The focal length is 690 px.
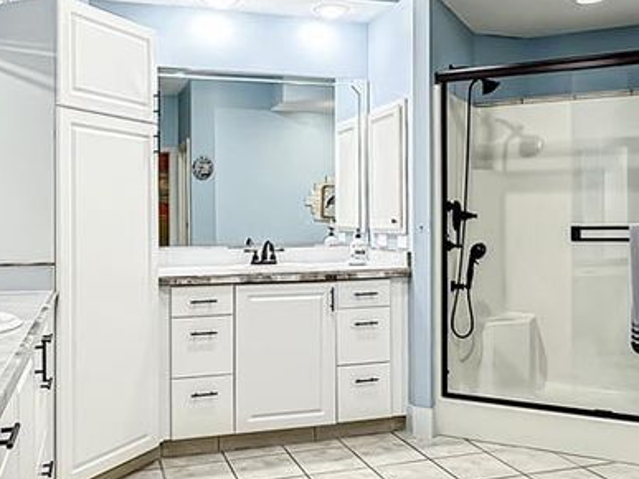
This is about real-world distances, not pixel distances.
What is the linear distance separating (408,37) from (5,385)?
9.49ft

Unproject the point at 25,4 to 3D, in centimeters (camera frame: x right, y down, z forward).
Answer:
(-116, -93, 264)

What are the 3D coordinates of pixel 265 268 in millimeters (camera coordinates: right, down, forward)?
(-271, 134, 3364)

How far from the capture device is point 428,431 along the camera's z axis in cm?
354

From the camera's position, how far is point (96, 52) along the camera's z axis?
107 inches

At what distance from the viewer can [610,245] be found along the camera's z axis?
11.6 ft

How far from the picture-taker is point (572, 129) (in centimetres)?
356

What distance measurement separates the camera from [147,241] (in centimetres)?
302

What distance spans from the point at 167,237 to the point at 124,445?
42.2 inches

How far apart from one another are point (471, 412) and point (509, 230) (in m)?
0.96

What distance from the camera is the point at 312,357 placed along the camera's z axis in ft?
11.2

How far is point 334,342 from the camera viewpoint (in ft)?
11.3

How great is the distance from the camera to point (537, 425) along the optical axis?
3393 mm

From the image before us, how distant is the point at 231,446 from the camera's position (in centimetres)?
337

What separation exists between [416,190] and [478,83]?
661mm

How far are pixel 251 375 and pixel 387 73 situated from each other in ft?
5.83

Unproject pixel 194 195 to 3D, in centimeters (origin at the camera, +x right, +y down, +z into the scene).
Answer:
(-66, -24, 357)

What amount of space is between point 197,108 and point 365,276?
1.25 metres
